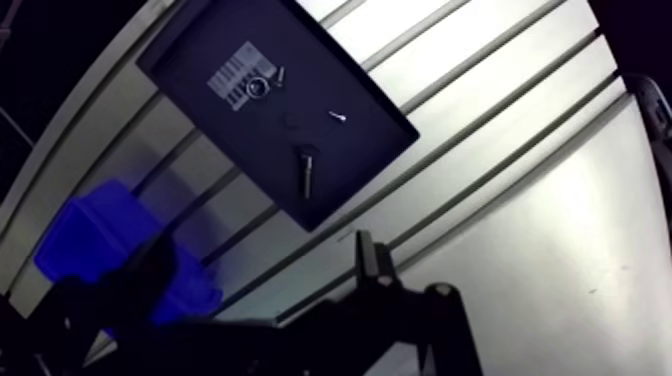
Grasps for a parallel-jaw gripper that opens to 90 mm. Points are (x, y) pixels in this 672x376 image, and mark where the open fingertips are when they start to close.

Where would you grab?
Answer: [[289, 173], [325, 175]]

